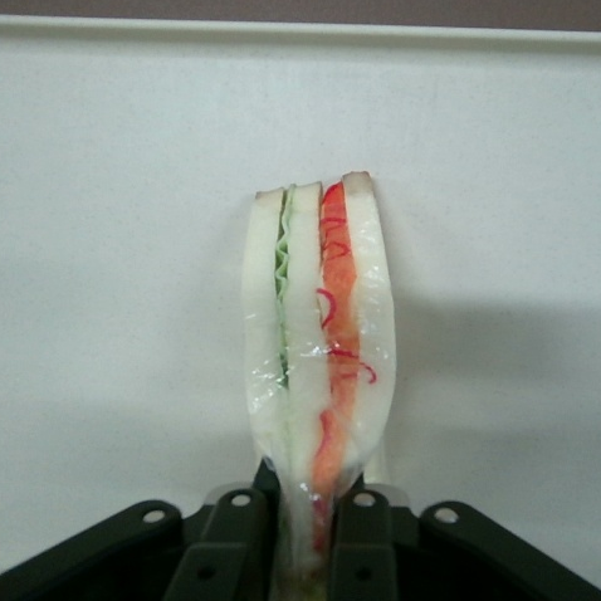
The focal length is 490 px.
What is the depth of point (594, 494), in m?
0.22
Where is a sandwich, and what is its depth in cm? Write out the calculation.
Location: (316, 362)
Opposite edges: (245, 388), (396, 383)
Span in the image = √((396 − 245)² + (388 − 383)²) = 151 px
True span ≈ 4.5 cm
Depth = focal length × true span ÷ span in the image = 490 × 4.5 ÷ 151 = 14.6 cm
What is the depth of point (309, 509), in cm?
12.3
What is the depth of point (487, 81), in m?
0.19
